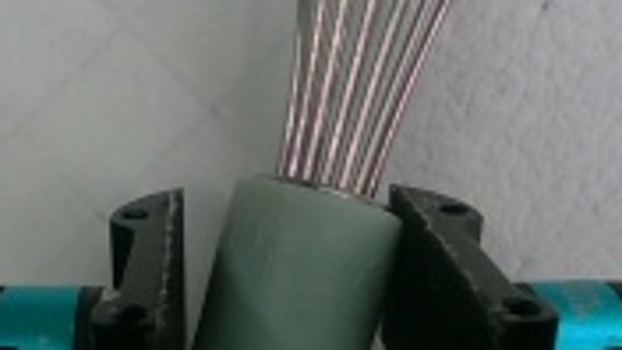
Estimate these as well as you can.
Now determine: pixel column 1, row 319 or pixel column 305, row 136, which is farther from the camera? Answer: Pixel column 305, row 136
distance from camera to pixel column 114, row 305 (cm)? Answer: 6.9 cm
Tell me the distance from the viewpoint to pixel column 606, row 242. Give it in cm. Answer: 11.9 cm
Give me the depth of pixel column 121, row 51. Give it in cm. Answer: 12.3 cm
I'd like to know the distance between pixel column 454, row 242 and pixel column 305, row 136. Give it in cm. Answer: 2.4 cm
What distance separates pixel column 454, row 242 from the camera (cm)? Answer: 8.2 cm
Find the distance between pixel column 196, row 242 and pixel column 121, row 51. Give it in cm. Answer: 3.4 cm
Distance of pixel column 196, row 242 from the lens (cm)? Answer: 11.6 cm
